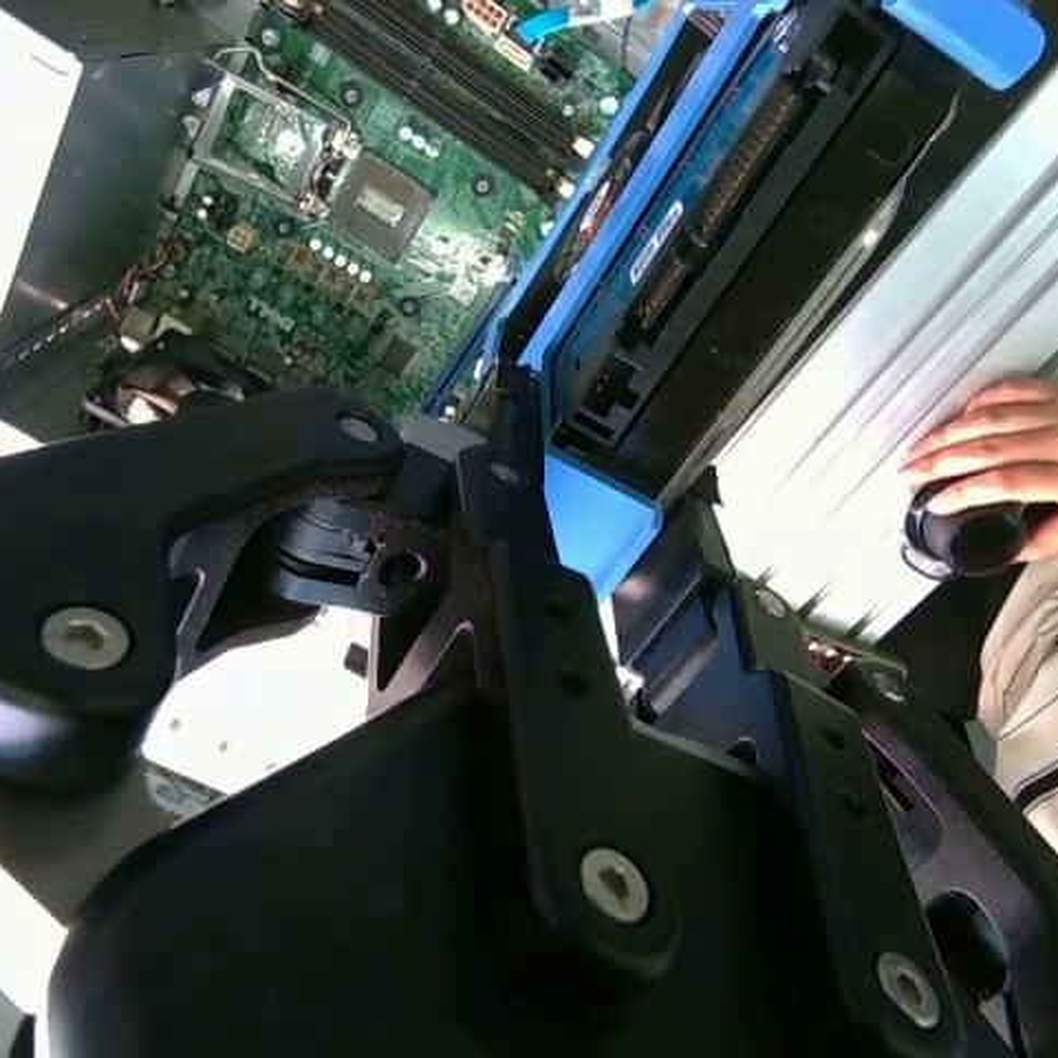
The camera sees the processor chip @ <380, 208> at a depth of 44.2 centimetres.
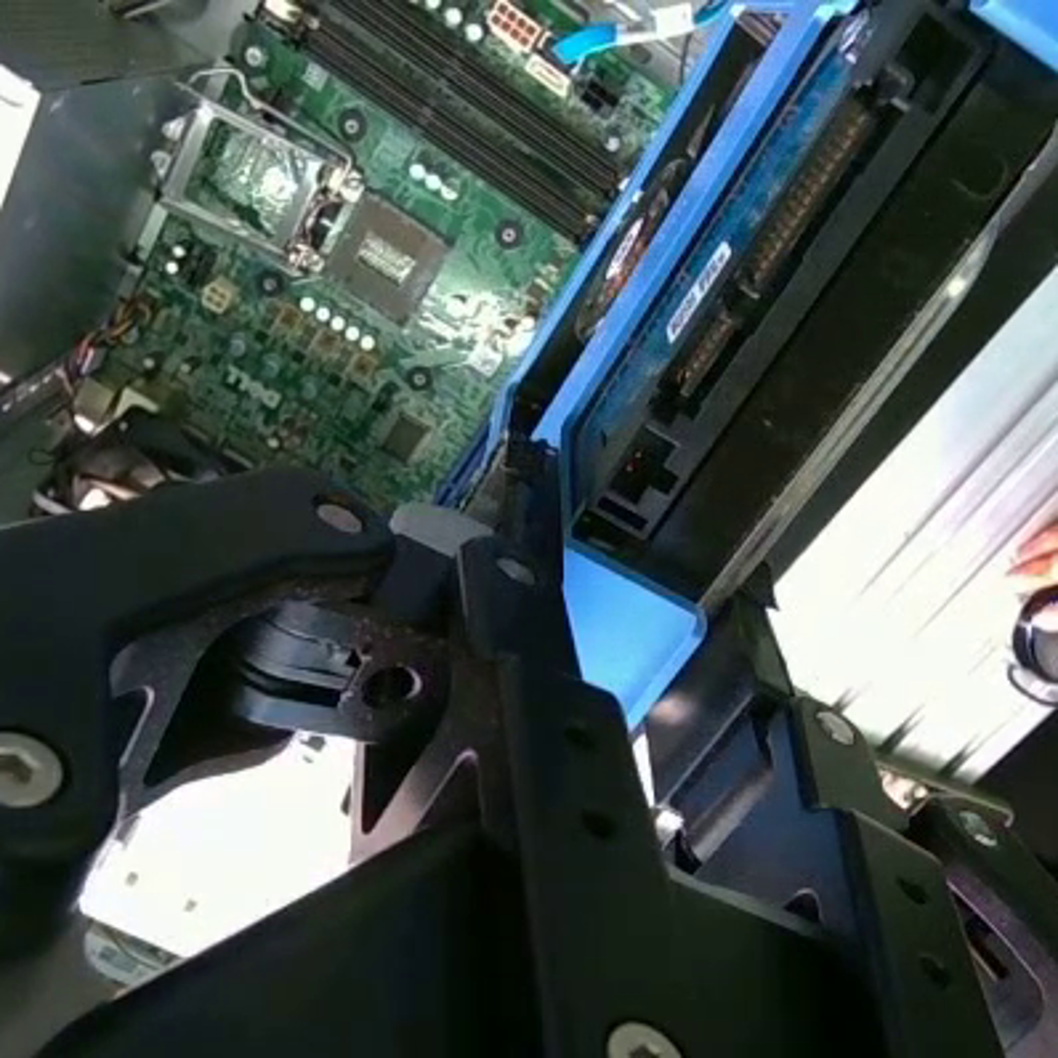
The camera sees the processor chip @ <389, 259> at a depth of 44.5 centimetres.
